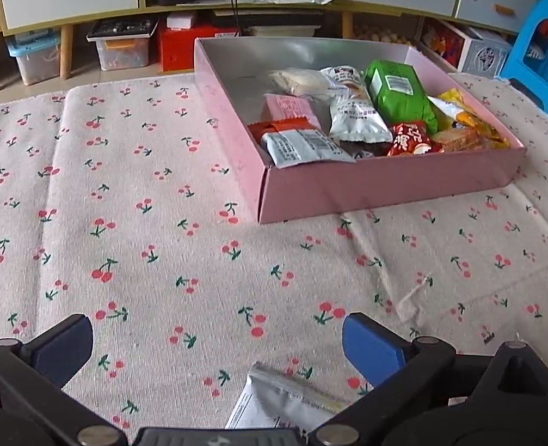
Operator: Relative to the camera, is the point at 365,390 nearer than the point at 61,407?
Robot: Nope
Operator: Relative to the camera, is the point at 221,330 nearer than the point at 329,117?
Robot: Yep
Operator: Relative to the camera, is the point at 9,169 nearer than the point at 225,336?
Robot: Nope
